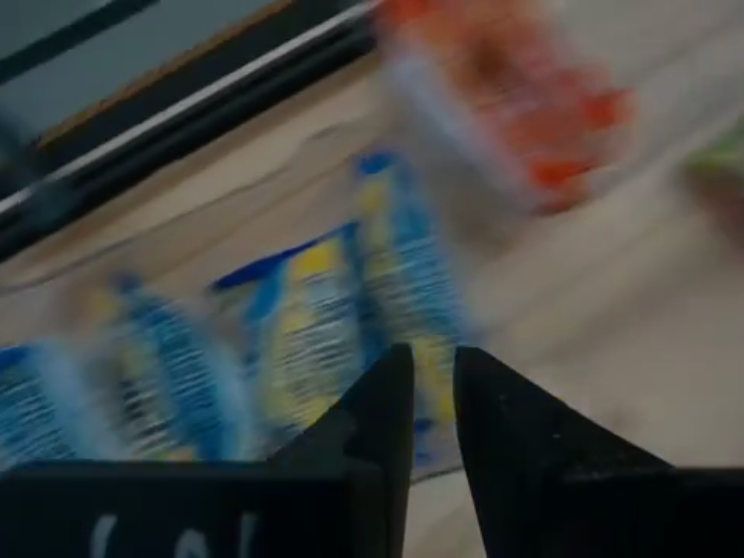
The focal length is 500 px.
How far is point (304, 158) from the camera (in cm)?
34.9
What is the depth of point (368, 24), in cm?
35.6
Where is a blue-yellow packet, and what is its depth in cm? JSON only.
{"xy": [409, 285], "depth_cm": 23.5}
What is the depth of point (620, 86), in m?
0.36
